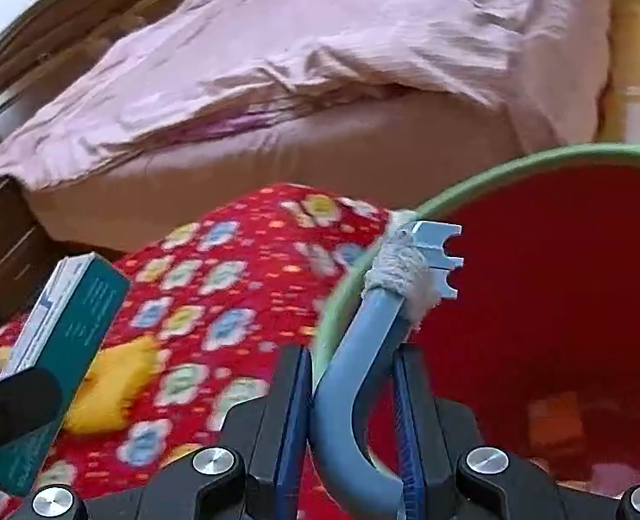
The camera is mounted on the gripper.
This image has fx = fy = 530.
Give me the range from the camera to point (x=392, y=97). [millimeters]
Depth: 826 mm.
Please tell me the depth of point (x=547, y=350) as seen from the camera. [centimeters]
Point (x=547, y=350) sits about 40.7 cm away.
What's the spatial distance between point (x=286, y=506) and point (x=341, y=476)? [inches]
Best guess: 0.9 in.
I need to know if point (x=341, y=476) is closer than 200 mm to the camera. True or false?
True
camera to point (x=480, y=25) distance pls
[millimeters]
I'd say 755 mm.
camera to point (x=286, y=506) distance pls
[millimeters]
78 mm.
